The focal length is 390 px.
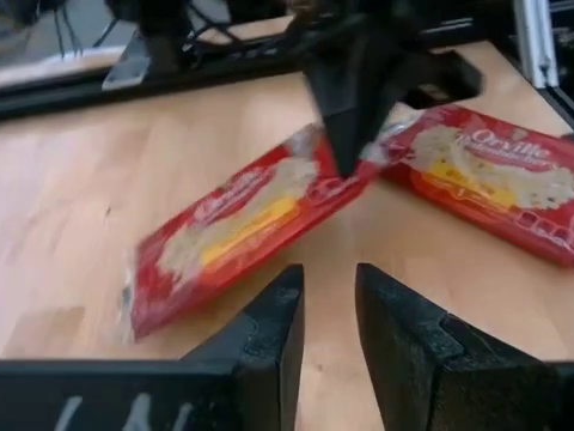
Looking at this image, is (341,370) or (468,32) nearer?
(341,370)

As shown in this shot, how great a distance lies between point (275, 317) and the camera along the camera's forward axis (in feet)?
0.238

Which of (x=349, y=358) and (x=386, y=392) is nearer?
(x=386, y=392)

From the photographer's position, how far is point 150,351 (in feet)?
0.763

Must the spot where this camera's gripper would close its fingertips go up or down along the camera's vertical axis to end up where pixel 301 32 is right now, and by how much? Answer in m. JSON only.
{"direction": "up", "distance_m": 0.122}

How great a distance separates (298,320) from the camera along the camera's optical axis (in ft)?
0.256

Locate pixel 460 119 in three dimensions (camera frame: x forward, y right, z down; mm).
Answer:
(308, 140, -77)

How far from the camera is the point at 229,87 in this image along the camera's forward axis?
451 millimetres

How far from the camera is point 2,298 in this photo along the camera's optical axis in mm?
282

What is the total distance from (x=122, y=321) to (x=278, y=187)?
133 millimetres

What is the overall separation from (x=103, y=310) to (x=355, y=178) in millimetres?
186

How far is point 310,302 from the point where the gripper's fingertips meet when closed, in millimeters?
131

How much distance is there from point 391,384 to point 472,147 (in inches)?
9.83

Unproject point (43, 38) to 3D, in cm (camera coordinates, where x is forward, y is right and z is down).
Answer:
(341.7, -212.6, -154.1)

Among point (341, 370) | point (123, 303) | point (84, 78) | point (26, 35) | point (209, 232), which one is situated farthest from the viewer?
point (26, 35)

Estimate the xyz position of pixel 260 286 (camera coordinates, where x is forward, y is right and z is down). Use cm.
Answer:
(25.1, -1.7, 4.6)

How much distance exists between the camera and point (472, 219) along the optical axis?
0.250 meters

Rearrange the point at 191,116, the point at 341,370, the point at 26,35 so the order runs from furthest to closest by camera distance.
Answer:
the point at 26,35 > the point at 191,116 > the point at 341,370

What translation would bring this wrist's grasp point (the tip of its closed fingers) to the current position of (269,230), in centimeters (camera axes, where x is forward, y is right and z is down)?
(10.6, -2.2, -1.2)

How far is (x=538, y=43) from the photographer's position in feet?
1.127

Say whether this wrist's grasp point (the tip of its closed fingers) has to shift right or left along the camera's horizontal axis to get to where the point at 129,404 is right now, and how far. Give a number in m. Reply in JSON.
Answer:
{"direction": "left", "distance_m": 0.027}

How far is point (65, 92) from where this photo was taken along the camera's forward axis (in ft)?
1.563

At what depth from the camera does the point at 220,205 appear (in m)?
0.242

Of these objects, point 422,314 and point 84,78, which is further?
point 84,78

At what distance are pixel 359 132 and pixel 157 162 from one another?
8.82 inches

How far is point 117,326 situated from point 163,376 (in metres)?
0.241

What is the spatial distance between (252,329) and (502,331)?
18.7 cm
